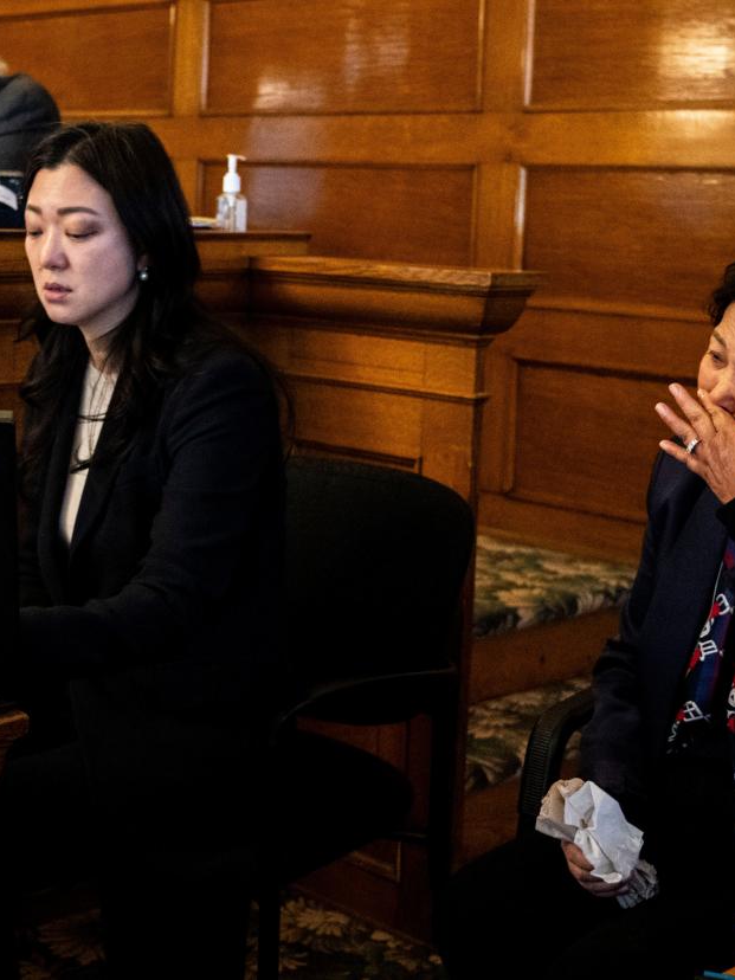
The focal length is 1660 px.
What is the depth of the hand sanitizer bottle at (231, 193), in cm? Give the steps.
Edges: (231, 153), (231, 232)
Physical span: about 17.7 cm
Apparent span = 232 - 153 = 79 px
Depth = focal length * physical span / apparent span = 1660 * 17.7 / 79 = 371.9 cm
